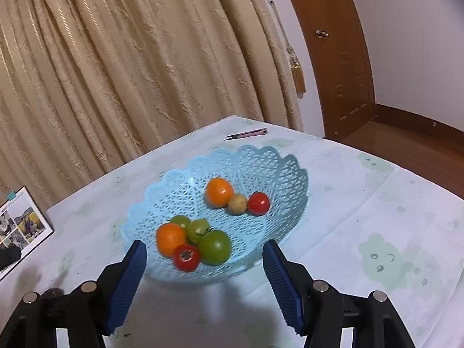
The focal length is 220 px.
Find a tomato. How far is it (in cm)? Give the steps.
Position in the image: (186, 256)
Edges: (173, 253), (198, 262)
Apparent size = sqrt((198 - 173)^2 + (262 - 253)^2) = 27 px
Real size: about 2.6 cm
Depth = focal length * real size / apparent size = 220 * 2.6 / 27 = 21.2 cm
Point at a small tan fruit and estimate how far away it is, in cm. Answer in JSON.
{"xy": [237, 203], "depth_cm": 25.2}
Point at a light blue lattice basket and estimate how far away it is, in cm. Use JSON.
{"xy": [251, 168], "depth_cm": 28.8}
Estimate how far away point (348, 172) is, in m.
0.248
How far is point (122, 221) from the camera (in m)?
0.364
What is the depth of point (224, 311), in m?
0.169
